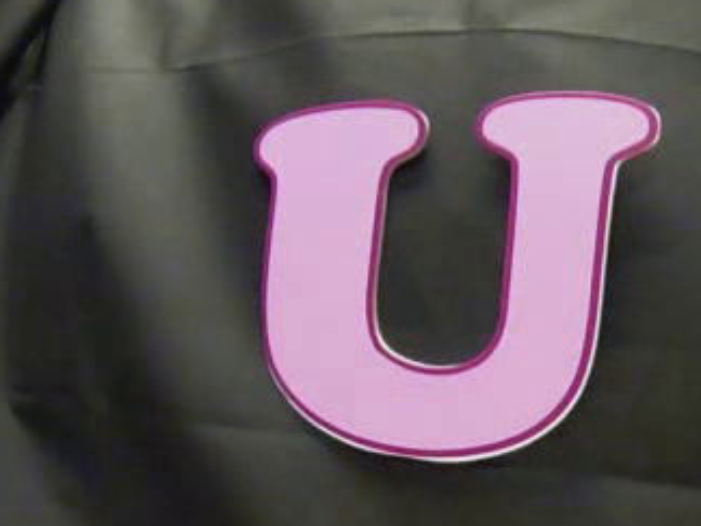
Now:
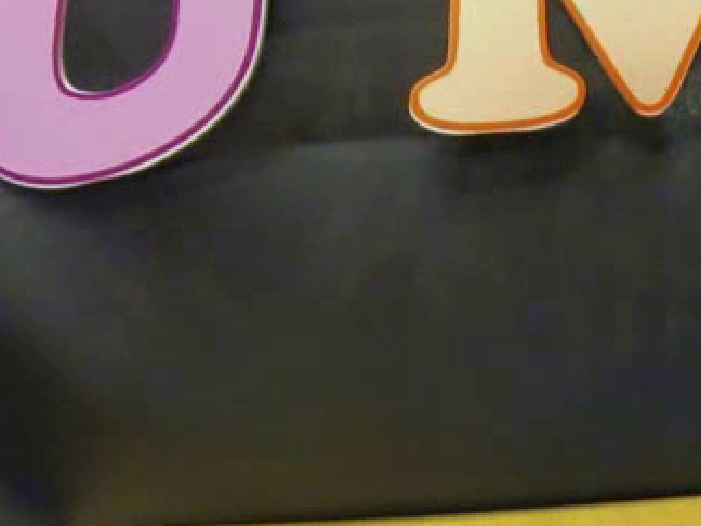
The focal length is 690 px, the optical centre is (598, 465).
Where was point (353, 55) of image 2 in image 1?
[669, 384]
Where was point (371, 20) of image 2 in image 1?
[688, 349]
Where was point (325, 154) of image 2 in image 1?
[632, 481]
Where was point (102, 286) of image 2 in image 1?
out of view
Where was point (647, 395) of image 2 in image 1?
out of view
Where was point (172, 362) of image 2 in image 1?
out of view
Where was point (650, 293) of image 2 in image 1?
out of view
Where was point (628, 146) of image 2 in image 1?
out of view
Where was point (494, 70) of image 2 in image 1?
out of view
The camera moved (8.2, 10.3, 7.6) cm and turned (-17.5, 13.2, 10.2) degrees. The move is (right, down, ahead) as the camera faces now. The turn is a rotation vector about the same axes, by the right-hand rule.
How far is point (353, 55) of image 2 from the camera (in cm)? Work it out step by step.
Same point in image 1: (669, 384)
Lens distortion: too large to triangulate
Depth ≈ 35.7 cm
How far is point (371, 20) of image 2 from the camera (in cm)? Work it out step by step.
Same point in image 1: (688, 349)
Lens distortion: too large to triangulate
Depth ≈ 34.7 cm
